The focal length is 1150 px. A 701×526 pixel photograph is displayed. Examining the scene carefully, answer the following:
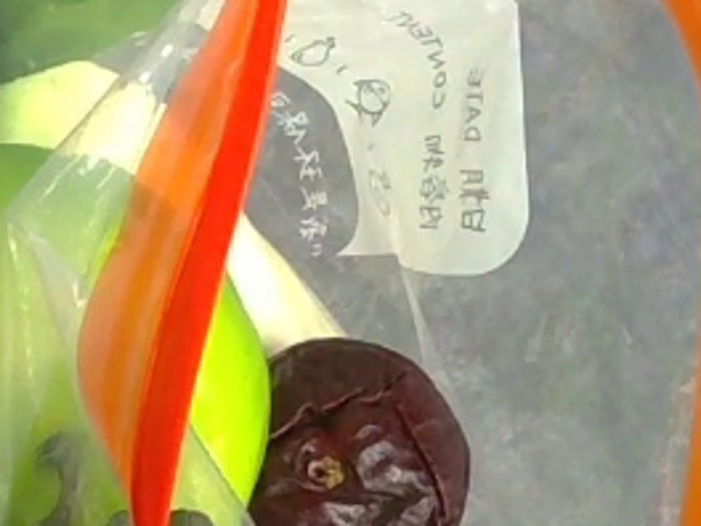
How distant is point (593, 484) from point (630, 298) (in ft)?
0.25

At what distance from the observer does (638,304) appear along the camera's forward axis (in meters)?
0.47

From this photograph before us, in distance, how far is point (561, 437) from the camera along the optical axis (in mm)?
432

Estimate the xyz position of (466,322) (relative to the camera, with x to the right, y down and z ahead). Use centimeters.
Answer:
(3.9, 2.2, 41.8)

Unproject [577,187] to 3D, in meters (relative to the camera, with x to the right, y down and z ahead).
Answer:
(0.084, -0.028, 0.466)

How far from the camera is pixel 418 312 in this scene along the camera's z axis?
1.336 ft

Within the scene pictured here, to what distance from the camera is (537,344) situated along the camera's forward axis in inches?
17.15

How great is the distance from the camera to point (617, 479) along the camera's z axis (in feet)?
1.45

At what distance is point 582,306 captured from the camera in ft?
1.49

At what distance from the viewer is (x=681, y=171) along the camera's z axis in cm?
50.0

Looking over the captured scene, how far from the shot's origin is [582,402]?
442 mm

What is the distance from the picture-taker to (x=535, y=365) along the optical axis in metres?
0.43

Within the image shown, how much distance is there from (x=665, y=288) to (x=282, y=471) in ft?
1.01

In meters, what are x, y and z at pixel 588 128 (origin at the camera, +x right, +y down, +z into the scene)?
(0.090, -0.051, 0.476)
